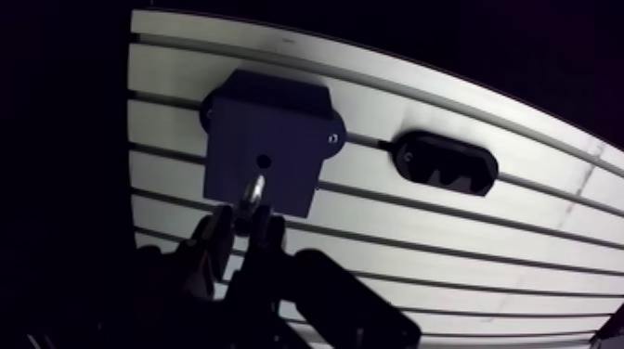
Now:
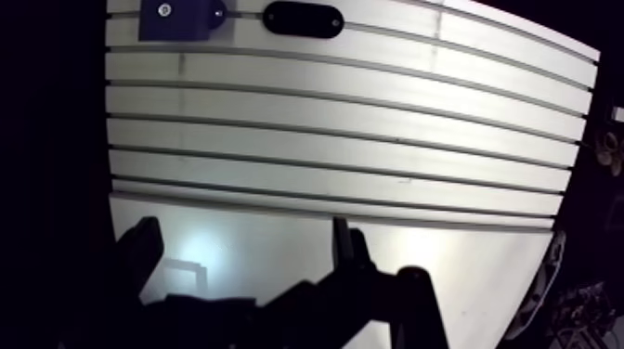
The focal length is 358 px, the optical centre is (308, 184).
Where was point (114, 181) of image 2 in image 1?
hidden
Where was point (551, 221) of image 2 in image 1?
[592, 334]
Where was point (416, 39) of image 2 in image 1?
[557, 192]
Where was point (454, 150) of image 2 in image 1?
[541, 293]
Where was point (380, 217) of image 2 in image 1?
[449, 346]
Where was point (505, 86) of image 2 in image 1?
[611, 238]
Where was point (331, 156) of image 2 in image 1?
[423, 302]
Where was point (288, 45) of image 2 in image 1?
[416, 190]
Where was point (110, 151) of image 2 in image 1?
hidden
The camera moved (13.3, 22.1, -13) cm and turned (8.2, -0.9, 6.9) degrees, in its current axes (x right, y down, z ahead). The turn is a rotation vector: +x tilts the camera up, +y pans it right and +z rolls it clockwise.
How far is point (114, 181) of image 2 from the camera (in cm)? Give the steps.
In image 1: hidden, so can't triangulate
Depth by eye ≈ 51.3 cm
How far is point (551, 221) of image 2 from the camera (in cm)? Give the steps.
In image 1: (592, 334)
Lens distortion: too large to triangulate
Depth by eye ≈ 56.4 cm
